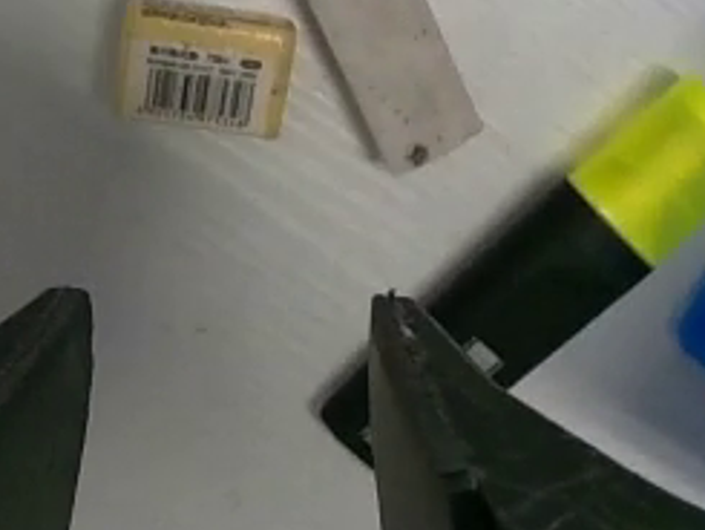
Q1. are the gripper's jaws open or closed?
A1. they're open, with a gap between them.

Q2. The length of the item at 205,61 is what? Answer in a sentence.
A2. The overall length of the item at 205,61 works out to 3.4 centimetres.

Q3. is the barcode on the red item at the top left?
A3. there's a barcode on the item at the top left, but that item is yellowish, not red.

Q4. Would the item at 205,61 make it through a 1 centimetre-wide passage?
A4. no

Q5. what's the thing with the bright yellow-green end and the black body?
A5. it looks like a highlighter.

